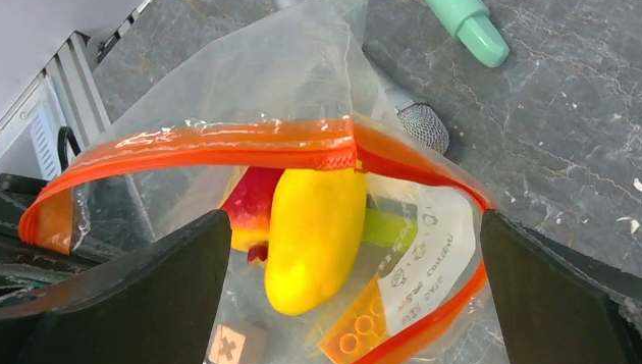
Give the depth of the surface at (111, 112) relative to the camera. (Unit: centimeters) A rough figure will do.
Somewhere near 54 centimeters.
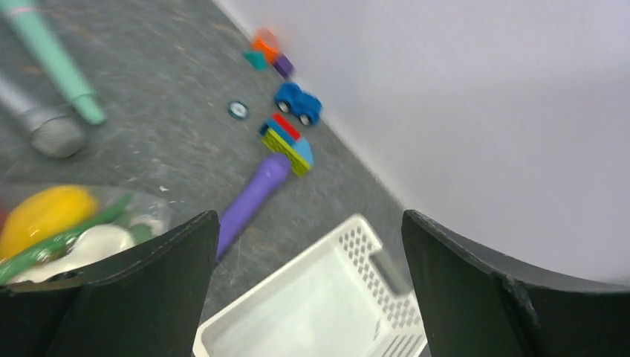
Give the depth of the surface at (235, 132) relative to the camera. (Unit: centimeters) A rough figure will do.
Somewhere near 55 centimeters.
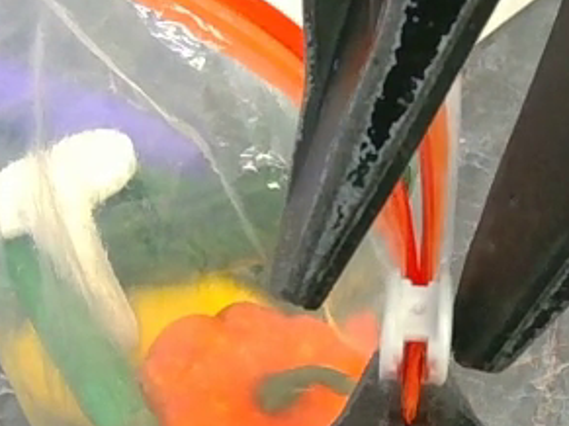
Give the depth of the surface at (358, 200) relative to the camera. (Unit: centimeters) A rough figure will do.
Somewhere near 9 centimeters.
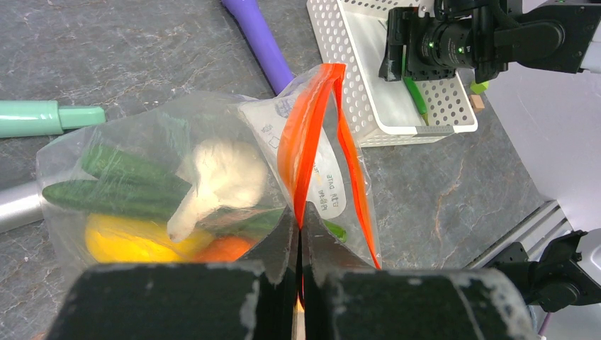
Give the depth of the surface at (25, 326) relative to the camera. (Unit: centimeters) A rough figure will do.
Somewhere near 25 centimeters.
